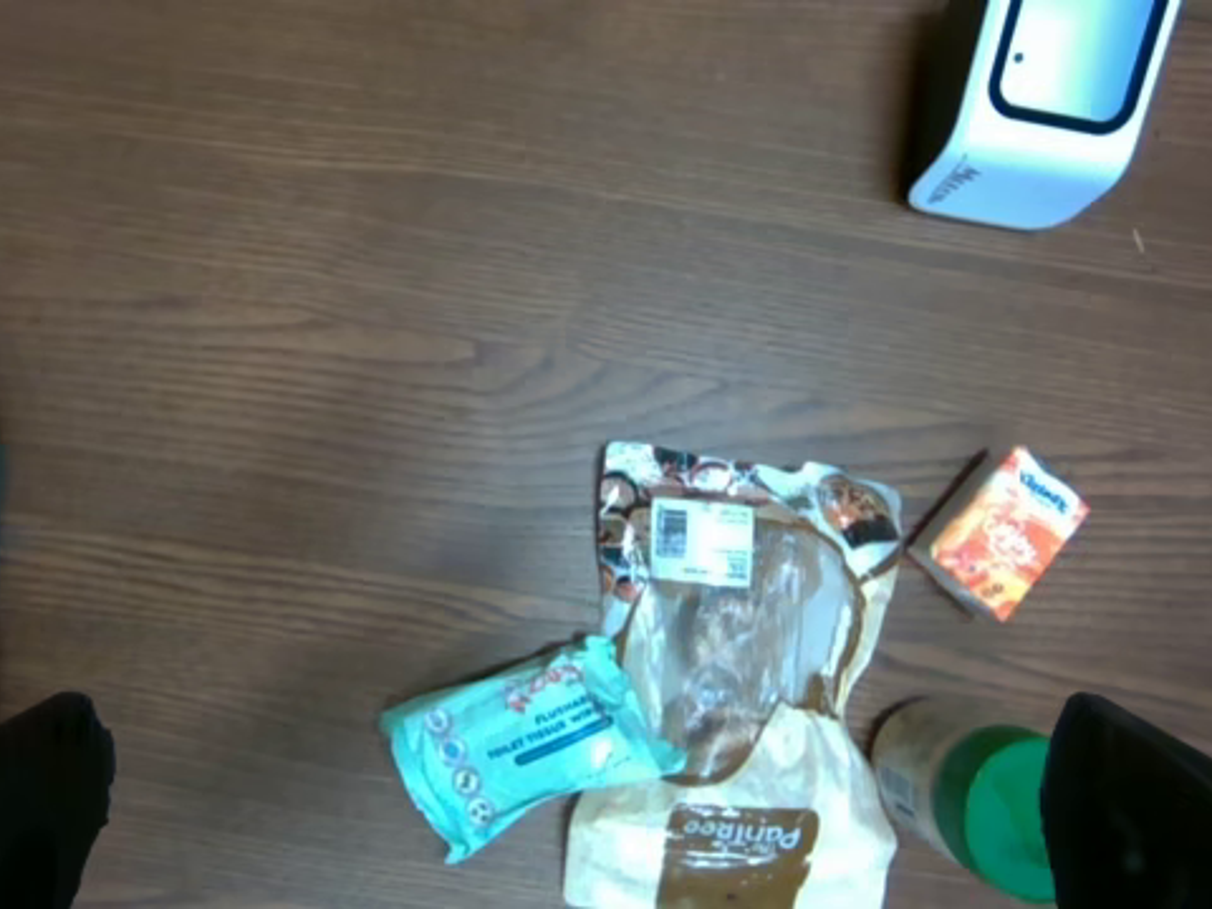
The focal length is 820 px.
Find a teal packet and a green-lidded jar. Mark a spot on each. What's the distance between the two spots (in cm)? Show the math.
Teal packet: pixel (528, 736), depth ≈ 37.3 cm
Green-lidded jar: pixel (960, 761), depth ≈ 34.6 cm
Gap across the image ≈ 18.4 cm
Depth gap = 37.3 - 34.6 = 2.7 cm
Distance = √(gap across the image² + depth gap²) = √(18.4² + 2.7²) = 18.6 cm
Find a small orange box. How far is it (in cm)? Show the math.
Pixel: (993, 539)
Edges: (949, 592), (1050, 476)
Size in the image = √((1050 - 949)² + (592 - 476)²) = 154 px
Actual size ≈ 7.7 cm
Distance = focal length · actual size / size in the image = 820 · 7.7 / 154 = 41.0 cm
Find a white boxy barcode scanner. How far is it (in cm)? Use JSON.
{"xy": [1033, 124], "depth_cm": 38.8}
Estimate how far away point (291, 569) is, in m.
0.41
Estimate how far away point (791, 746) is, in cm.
38.9
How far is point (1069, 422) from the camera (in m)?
0.44
